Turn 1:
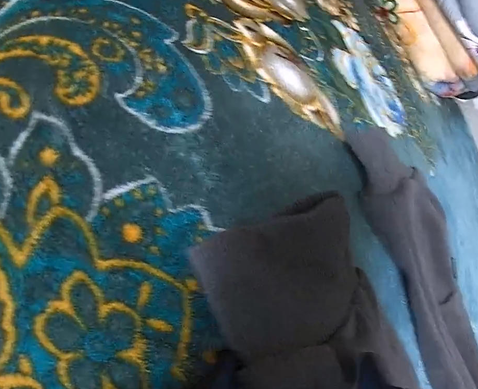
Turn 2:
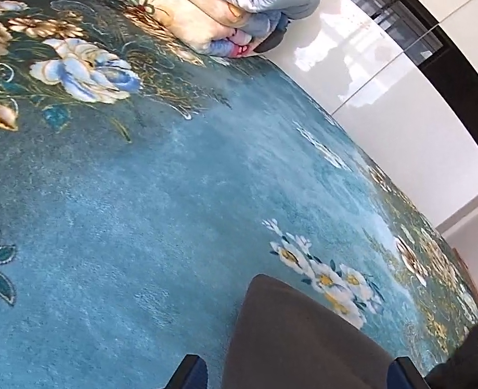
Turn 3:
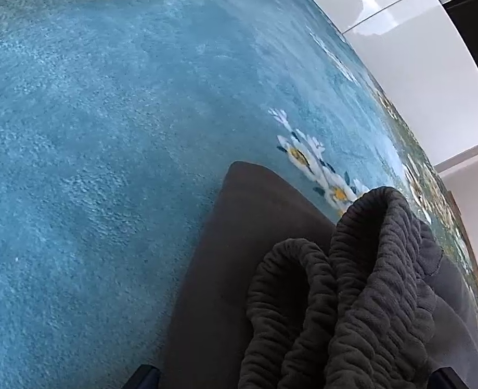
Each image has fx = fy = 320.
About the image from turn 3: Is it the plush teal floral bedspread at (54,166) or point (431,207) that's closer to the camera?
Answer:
the plush teal floral bedspread at (54,166)
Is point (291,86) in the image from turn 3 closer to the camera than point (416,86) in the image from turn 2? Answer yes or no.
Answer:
yes
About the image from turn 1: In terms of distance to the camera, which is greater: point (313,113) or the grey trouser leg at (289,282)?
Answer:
point (313,113)
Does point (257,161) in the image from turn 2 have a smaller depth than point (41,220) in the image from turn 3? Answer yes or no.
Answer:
no
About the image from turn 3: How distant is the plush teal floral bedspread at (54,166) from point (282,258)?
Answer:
about 10.9 cm
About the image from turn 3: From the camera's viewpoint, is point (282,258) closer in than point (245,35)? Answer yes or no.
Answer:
yes
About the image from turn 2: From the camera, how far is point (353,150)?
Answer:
about 123.4 cm
